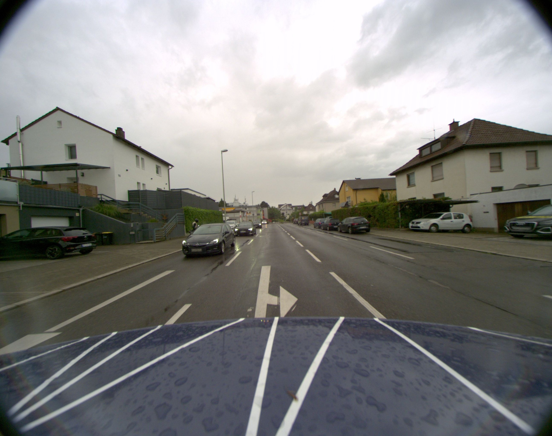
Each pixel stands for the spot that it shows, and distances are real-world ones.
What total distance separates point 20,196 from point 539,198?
99.8 ft

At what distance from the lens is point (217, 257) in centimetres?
890

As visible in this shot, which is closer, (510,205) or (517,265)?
(517,265)

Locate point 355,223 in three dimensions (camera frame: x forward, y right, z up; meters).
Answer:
(16.58, 6.71, -0.24)

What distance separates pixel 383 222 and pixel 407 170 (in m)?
8.93

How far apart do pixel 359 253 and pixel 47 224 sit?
1864 centimetres

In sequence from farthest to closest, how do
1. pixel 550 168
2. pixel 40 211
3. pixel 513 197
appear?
pixel 550 168
pixel 513 197
pixel 40 211

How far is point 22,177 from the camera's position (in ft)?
55.5

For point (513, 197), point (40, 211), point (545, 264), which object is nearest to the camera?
point (545, 264)

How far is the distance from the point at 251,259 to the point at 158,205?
1587cm

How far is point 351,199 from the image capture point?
42.3 meters

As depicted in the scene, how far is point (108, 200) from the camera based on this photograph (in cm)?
1703

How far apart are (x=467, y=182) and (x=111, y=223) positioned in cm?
2811

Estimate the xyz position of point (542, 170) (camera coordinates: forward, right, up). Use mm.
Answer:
(15984, 21905, 4122)

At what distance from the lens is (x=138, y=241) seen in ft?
47.2

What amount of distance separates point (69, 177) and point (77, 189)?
4621mm

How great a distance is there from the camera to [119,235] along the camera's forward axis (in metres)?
14.2

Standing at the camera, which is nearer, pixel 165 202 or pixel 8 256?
pixel 8 256

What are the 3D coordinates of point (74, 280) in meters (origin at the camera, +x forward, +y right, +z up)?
(5.83, -6.11, -1.82)

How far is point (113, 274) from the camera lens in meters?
6.39

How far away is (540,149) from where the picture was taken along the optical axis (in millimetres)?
15962

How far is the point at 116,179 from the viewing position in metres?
17.2
